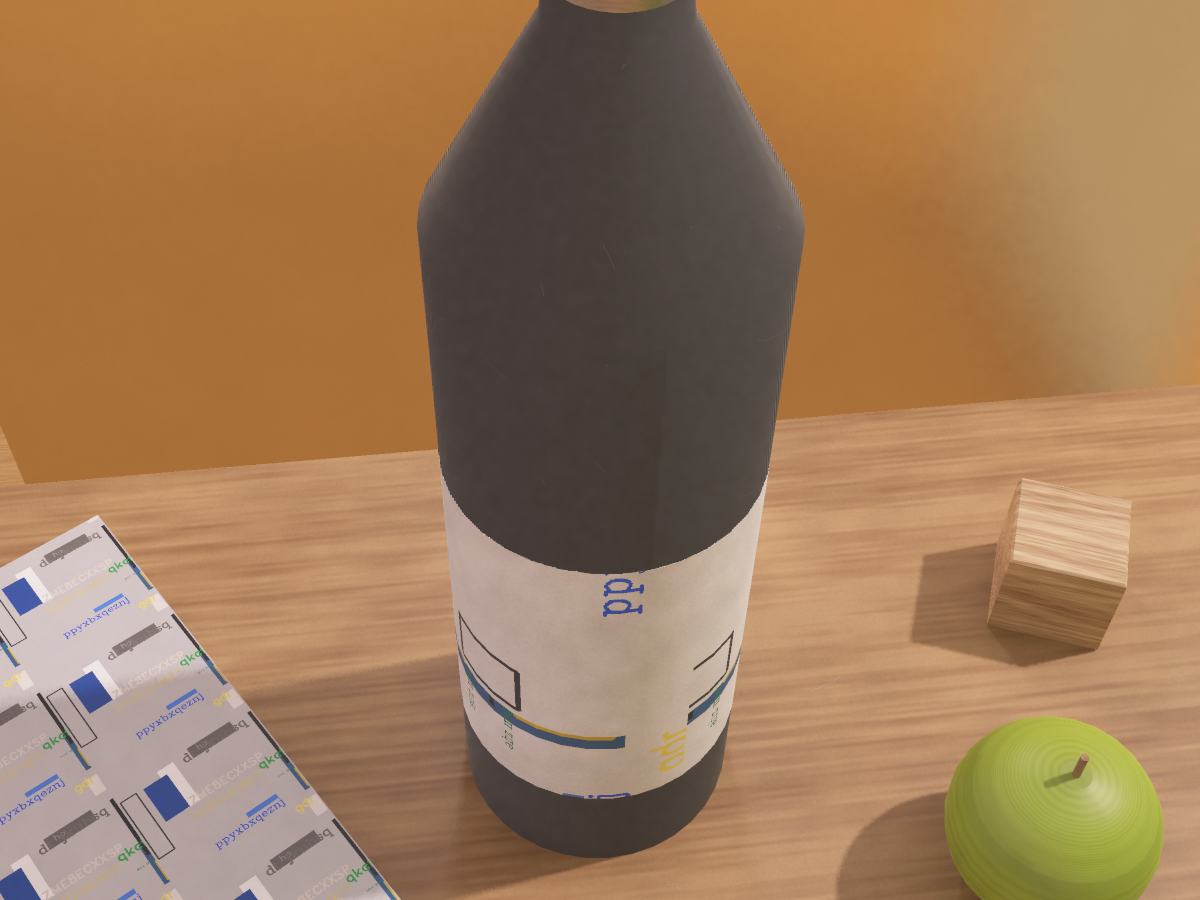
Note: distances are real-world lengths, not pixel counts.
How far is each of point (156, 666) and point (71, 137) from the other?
41.3 cm

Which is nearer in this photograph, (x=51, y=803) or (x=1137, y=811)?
(x=1137, y=811)

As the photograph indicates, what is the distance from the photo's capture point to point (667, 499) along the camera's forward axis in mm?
359

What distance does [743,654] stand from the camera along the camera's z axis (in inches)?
21.50

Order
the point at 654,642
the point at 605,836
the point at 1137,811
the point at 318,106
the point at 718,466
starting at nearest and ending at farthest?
the point at 718,466
the point at 654,642
the point at 1137,811
the point at 605,836
the point at 318,106

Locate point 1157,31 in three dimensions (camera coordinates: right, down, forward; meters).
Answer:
(0.316, -0.237, 0.865)

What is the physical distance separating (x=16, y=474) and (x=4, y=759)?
1.218m

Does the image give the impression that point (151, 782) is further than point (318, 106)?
No

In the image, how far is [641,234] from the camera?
12.19 inches

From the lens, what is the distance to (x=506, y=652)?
41.8cm

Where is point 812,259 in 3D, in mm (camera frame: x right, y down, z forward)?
(134, -120, 964)

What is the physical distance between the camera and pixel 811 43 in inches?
33.09

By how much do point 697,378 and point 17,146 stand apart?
0.616m

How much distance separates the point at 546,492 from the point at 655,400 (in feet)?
0.135

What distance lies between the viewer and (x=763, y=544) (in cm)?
57.9

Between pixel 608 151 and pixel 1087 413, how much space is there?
38.1 cm

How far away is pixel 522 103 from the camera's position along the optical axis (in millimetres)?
308

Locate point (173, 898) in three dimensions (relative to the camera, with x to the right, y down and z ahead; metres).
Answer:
(-0.130, 0.136, 0.464)

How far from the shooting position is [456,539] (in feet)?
1.328

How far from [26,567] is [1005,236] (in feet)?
2.144

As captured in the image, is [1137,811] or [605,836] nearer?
[1137,811]

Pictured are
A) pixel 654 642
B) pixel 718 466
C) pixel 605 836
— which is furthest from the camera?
pixel 605 836

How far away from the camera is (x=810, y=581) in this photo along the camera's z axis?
568mm
